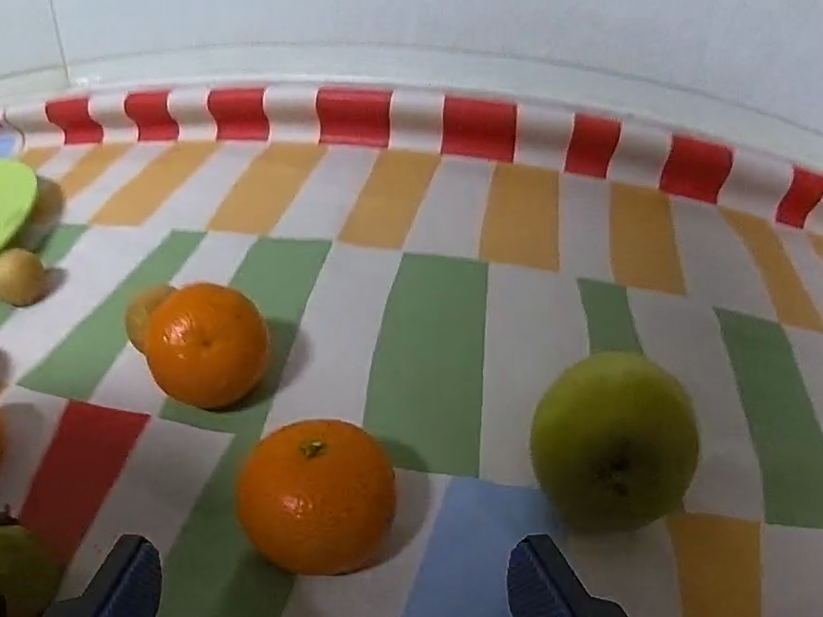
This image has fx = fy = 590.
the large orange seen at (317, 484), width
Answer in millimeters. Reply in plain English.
To grasp the large orange seen at (317, 484), the gripper must open about 41 millimeters.
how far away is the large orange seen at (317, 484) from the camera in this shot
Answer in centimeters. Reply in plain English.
The distance from the camera to the large orange seen at (317, 484) is 13.9 centimeters.
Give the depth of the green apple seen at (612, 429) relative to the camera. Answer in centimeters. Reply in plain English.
The green apple seen at (612, 429) sits 13.4 centimeters from the camera.
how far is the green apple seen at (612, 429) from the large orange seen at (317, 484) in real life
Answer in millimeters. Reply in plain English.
The actual distance between the large orange seen at (317, 484) and the green apple seen at (612, 429) is close to 75 millimeters.
